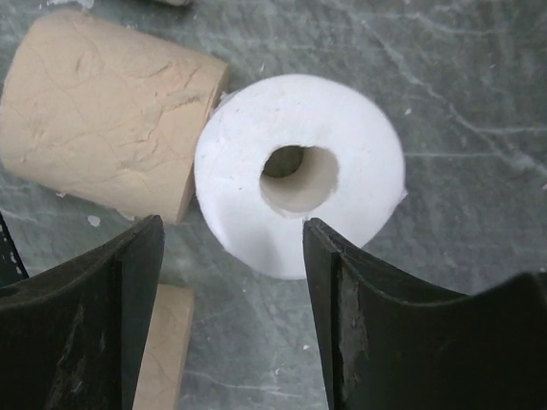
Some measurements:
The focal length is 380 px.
Question: Which is horizontally closer to the left edge of the image, the tan roll @ x=107, y=104 or the white paper towel roll @ x=348, y=180?
A) the tan roll
B) the white paper towel roll
Answer: A) the tan roll

Question: If you stood where the camera is, facing the same way, which way, left or right, would you turn your head to look straight at the tan roll @ x=107, y=104?
A) right
B) left
Answer: B) left

